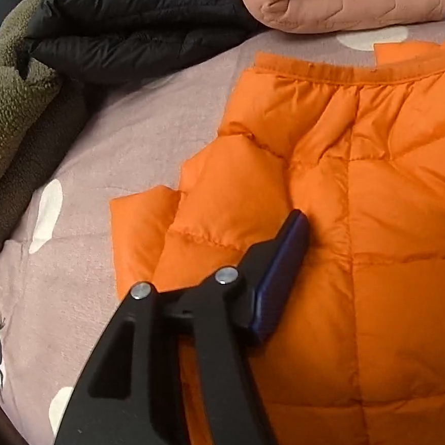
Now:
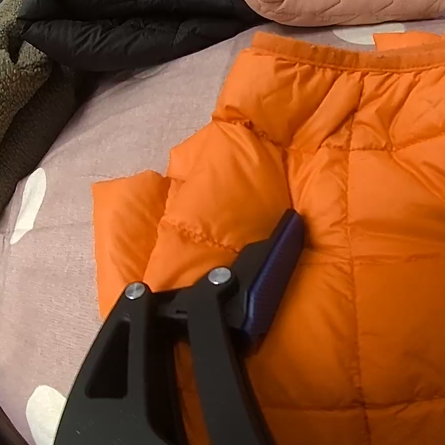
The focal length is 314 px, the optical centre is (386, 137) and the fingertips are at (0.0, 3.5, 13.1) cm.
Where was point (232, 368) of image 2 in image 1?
[236, 367]
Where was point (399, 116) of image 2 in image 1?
[395, 127]
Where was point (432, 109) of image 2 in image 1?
[423, 116]
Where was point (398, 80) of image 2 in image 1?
[392, 91]
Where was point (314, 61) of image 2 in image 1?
[311, 78]
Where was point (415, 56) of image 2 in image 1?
[406, 68]
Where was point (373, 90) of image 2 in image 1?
[368, 103]
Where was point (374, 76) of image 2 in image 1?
[369, 89]
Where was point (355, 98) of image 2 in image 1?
[352, 111]
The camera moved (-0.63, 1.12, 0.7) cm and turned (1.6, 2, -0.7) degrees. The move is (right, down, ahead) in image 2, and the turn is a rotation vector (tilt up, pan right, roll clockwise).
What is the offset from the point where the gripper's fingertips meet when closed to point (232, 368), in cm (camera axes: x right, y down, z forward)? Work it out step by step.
Same point in image 1: (236, 367)
Lens distortion: too large to triangulate
Depth by eye ≈ 4.5 cm
Right of the camera ≈ -3.2 cm
Down from the camera ≈ 4.8 cm
From the fingertips = (right, down, depth) - fingertips = (-3.2, 4.8, 4.5) - (0.0, 3.5, 13.1) = (-3.2, 1.3, -8.6) cm
Between the fingers? no
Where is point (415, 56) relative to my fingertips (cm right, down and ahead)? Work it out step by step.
Same point in image 1: (406, 68)
Lens distortion: too large to triangulate
Depth by eye ≈ 15.0 cm
Right of the camera = (x - centre x) · depth / focal length = (415 - 386) · 15.0 / 314 = 1.4 cm
Down from the camera = (y - centre y) · depth / focal length = (56 - 137) · 15.0 / 314 = -3.9 cm
From the fingertips = (right, down, depth) - fingertips = (1.4, -3.9, 15.0) - (0.0, 3.5, 13.1) = (1.4, -7.4, 1.9) cm
Between the fingers? no
